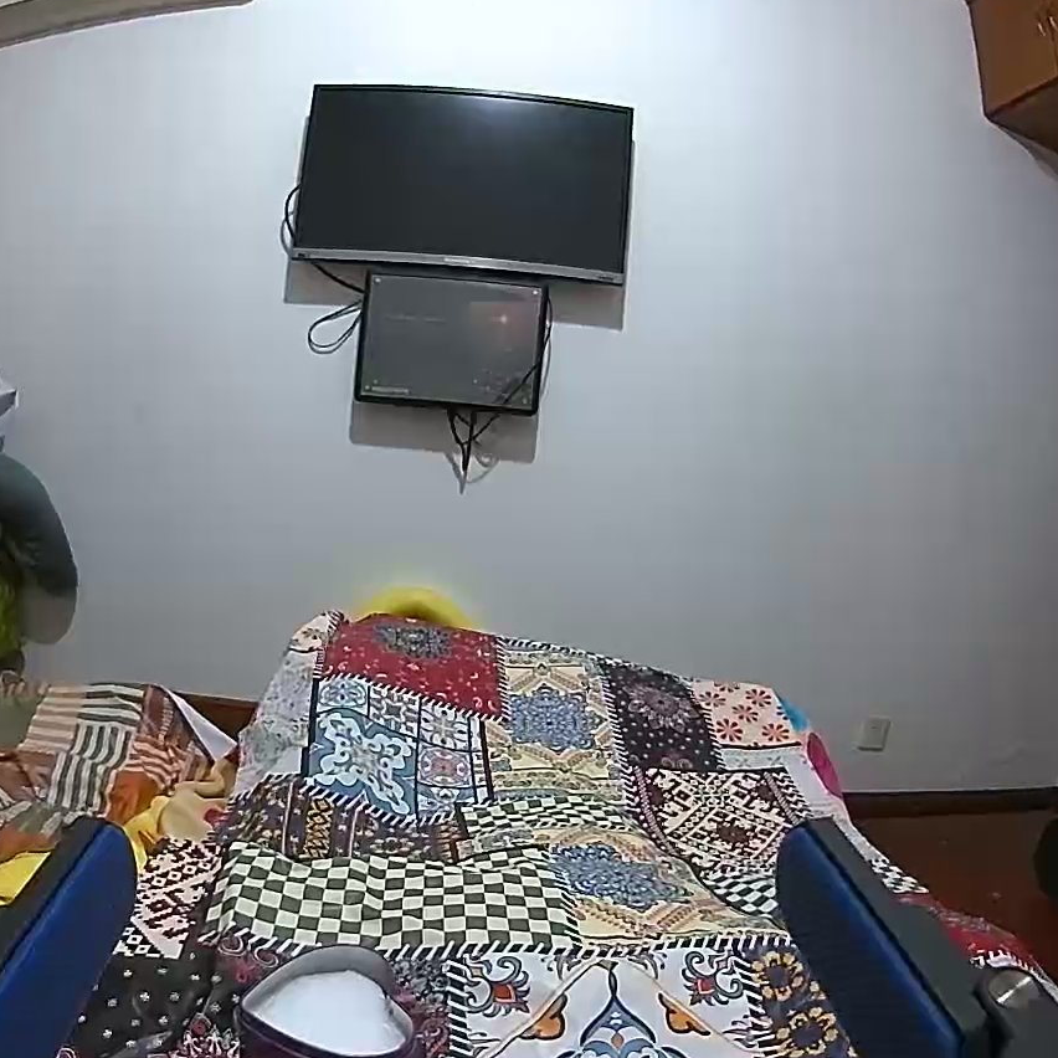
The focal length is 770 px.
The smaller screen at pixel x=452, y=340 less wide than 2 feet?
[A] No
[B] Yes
[B] Yes
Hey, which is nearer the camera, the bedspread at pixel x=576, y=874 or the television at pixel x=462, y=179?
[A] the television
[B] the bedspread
[B] the bedspread
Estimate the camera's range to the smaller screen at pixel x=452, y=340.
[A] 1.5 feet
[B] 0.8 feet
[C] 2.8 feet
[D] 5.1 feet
[D] 5.1 feet
